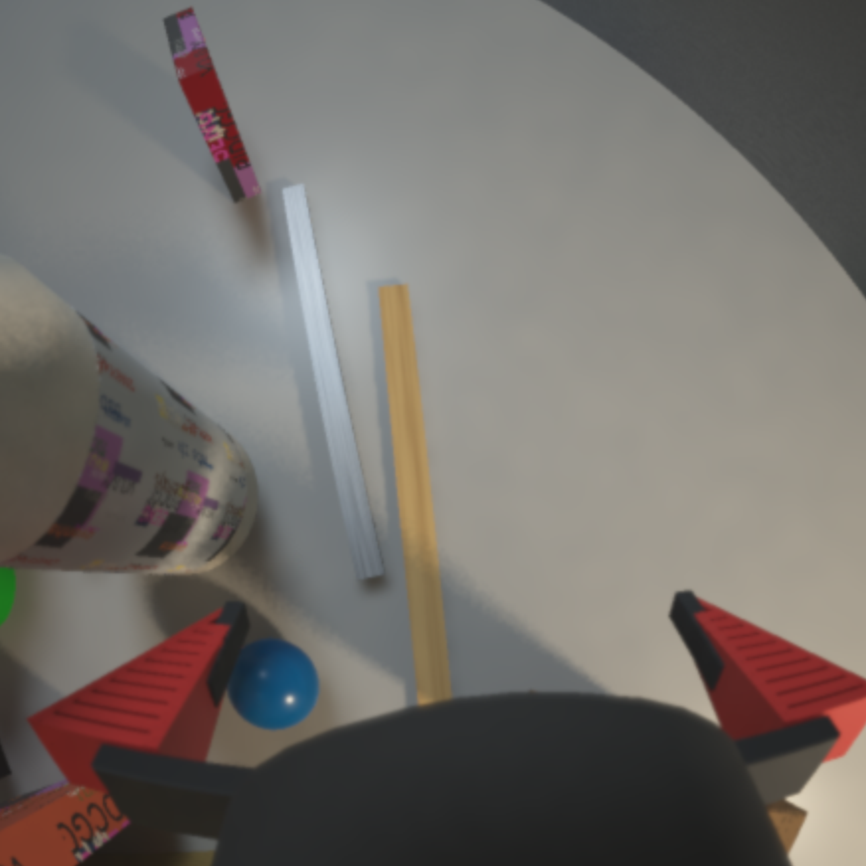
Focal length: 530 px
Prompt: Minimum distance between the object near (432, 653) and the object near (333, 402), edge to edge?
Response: approx. 0.7 cm

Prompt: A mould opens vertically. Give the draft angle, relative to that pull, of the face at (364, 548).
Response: approx. 89 degrees

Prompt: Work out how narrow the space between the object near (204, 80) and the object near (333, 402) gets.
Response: approx. 1.4 cm

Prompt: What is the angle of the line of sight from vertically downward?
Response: approx. 15 degrees

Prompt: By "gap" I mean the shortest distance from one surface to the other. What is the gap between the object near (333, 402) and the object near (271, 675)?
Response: approx. 3.2 cm

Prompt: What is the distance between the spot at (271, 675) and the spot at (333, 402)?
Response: approx. 10.2 cm

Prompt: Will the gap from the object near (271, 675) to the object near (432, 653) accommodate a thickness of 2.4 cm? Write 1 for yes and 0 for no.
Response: 1

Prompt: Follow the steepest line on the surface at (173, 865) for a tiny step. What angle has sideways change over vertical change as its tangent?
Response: approx. 0 degrees

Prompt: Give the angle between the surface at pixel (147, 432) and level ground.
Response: approx. 90 degrees

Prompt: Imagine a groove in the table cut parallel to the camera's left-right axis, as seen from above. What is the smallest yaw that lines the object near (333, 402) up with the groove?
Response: approx. 76 degrees

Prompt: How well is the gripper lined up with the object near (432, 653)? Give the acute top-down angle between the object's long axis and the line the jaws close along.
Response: approx. 85 degrees

